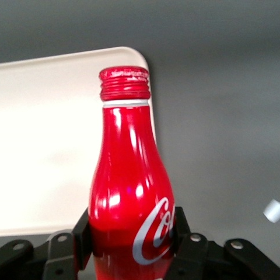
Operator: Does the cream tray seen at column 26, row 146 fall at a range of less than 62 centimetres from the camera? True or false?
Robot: True.
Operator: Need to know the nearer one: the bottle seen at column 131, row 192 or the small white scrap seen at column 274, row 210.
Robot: The bottle is nearer the lens.
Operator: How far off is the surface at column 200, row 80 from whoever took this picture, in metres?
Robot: 0.311 metres or so.
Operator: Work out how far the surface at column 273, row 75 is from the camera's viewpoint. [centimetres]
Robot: About 30.1 centimetres from the camera.
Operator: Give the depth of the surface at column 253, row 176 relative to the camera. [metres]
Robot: I'd say 0.327 metres.
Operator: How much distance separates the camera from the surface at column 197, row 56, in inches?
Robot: I'd say 12.0 inches.
